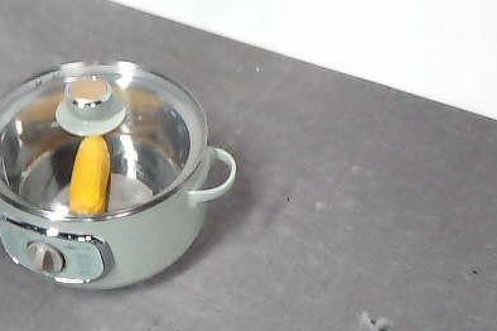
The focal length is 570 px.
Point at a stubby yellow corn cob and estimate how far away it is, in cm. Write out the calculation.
Position in the image: (90, 173)
Endpoints: (71, 173), (110, 177)
Apparent span = √((110 - 71)² + (177 - 173)²) = 39 px
Actual span ≈ 4.4 cm
Depth = focal length · actual span / apparent span = 570 · 4.4 / 39 = 64.3 cm
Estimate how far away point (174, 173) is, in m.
0.639
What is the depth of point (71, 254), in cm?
53.9
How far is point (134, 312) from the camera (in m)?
0.610
